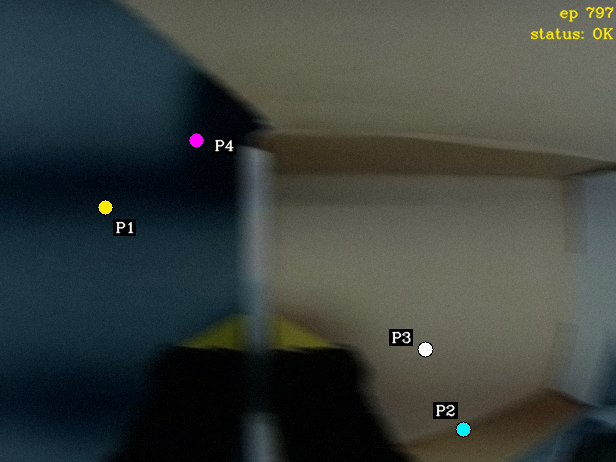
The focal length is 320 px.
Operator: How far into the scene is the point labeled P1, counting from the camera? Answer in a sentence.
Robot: By my estimate, the point labeled P1 is 10cm from the camera.
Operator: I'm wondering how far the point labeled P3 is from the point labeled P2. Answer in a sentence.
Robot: Measured in 3D, the distance from the point labeled P2 to the point labeled P3 is 7cm.
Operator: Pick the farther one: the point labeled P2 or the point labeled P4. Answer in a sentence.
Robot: Of the point labeled P2 and the point labeled P4, the camera is farther from the point labeled P2.
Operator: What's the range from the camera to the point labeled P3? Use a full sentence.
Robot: The camera's distance to the point labeled P3 comes out to 12cm.
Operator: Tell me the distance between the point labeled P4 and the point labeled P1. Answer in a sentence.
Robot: The estimated distance from the point labeled P1 to the point labeled P4 is 5cm.
